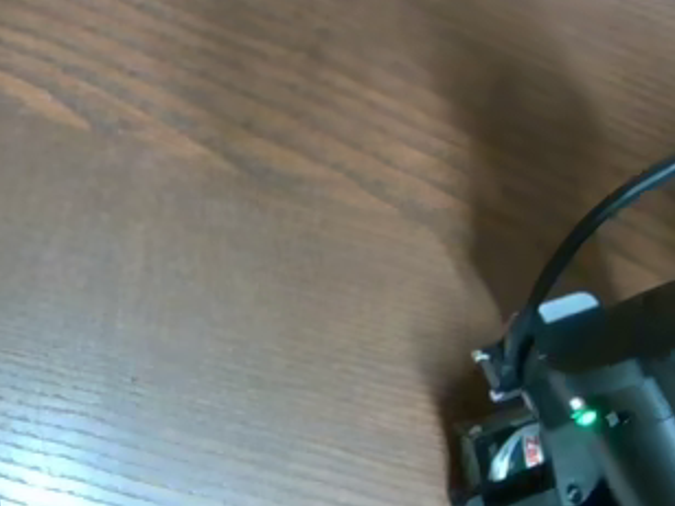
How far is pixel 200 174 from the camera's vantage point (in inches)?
13.91

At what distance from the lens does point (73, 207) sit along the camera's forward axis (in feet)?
1.114

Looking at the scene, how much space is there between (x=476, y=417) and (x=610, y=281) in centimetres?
10.9

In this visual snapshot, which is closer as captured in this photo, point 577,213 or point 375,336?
point 375,336

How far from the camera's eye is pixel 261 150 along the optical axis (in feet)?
1.183

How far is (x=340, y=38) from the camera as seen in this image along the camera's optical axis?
1.219 feet

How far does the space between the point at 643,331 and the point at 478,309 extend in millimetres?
184

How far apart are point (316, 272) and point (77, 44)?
0.161 metres

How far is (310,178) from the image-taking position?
1.200ft

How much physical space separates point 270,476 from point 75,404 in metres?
0.101

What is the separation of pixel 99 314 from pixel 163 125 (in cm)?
9.7

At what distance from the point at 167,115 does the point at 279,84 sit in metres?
0.058

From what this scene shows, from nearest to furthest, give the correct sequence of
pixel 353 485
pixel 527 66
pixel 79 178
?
pixel 79 178 → pixel 353 485 → pixel 527 66

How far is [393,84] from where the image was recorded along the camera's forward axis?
0.377 m

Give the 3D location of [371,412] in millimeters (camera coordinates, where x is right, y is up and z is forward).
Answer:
(18, -83, 369)

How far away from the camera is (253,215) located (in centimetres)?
35.9

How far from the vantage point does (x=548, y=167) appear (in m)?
0.396

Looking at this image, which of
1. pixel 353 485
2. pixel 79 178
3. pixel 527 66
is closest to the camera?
pixel 79 178

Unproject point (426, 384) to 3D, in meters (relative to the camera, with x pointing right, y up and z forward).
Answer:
(0.047, -0.069, 0.376)

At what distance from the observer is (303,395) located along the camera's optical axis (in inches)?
14.23

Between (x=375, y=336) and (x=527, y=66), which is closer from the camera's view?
(x=375, y=336)

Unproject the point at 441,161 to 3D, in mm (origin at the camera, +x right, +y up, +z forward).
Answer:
(56, 49, 382)

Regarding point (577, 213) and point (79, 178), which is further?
point (577, 213)
